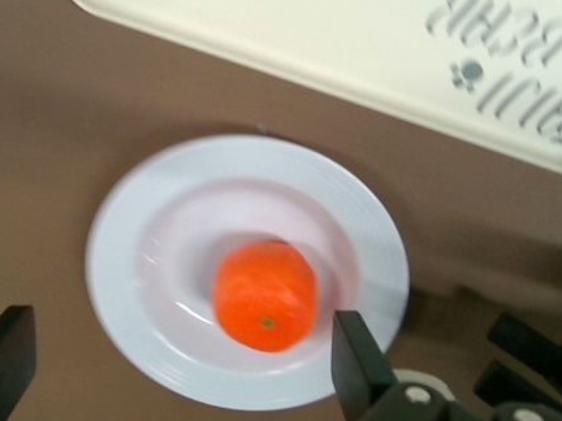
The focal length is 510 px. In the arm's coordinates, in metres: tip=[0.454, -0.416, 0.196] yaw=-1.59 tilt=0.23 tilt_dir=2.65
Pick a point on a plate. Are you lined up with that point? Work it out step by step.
Plate: at (210, 194)
Where the gripper would land: (228, 163)
Gap right in the image ≈ -0.013 m
Gap up in the image ≈ -0.026 m
Image right, in the arm's axes = (cos(yaw), sin(yaw)) = (cos(-1.59), sin(-1.59)) = (-0.019, -1.000)
Image up, in the arm's axes = (-sin(yaw), cos(yaw)) = (1.000, -0.019)
Move = gap right · image right + gap up · image up = -0.013 · (-0.019, -1.000) + (-0.026) · (1.000, -0.019) = (-0.026, 0.013) m
Target = tip + move = (0.454, -0.416) + (-0.026, 0.013) = (0.428, -0.403) m
Distance to move = √((-0.026)² + 0.013²) = 0.029 m
Lined up (within 0.02 m)? 0.029 ≥ 0.02, so no
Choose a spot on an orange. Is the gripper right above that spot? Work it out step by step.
Orange: at (266, 281)
Where the gripper would land: (228, 163)
Gap right in the image ≈ 0.026 m
Gap up in the image ≈ -0.071 m
Image right, in the arm's axes = (cos(yaw), sin(yaw)) = (cos(-1.59), sin(-1.59)) = (-0.019, -1.000)
Image up, in the arm's axes = (-sin(yaw), cos(yaw)) = (1.000, -0.019)
Move = gap right · image right + gap up · image up = 0.026 · (-0.019, -1.000) + (-0.071) · (1.000, -0.019) = (-0.071, -0.025) m
Target = tip + move = (0.454, -0.416) + (-0.071, -0.025) = (0.383, -0.441) m
Distance to move = √((-0.071)² + (-0.025)²) = 0.075 m
Lined up (within 0.02 m)? 0.075 ≥ 0.02, so no
